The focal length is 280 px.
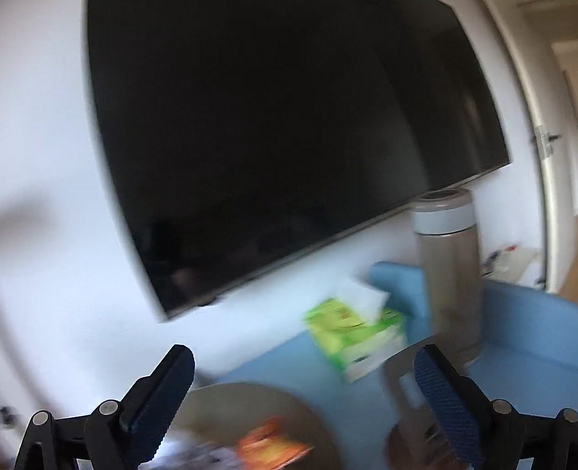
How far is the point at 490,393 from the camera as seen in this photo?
0.661 ft

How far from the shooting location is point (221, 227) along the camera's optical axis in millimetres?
326

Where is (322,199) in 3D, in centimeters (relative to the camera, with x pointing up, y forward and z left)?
(5.0, 38.4, -4.5)

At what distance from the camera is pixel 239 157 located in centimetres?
33.4

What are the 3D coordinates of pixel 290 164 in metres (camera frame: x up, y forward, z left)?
(0.093, 0.364, -0.002)

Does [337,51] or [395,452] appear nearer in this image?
[395,452]

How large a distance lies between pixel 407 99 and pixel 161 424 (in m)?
0.583

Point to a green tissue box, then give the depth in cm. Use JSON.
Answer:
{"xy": [352, 333], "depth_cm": 32.9}

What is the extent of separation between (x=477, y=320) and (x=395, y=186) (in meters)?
0.257

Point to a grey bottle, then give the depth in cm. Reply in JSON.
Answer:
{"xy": [447, 274], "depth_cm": 27.1}

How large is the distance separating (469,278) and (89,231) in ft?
1.655

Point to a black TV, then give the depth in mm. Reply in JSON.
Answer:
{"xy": [281, 128], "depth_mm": 357}

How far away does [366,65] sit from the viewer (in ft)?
1.385

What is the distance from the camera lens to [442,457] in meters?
0.151

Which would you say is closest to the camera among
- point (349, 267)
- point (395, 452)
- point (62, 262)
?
point (395, 452)

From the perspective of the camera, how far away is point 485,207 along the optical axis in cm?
70.7

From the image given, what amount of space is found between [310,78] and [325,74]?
31 millimetres

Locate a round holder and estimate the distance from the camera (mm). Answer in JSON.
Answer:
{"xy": [418, 442], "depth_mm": 149}

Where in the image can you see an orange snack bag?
[272,449]

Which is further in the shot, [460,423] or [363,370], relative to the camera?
[363,370]

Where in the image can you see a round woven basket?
[327,461]

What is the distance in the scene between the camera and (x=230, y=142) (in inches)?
12.94

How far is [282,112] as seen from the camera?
35.8cm
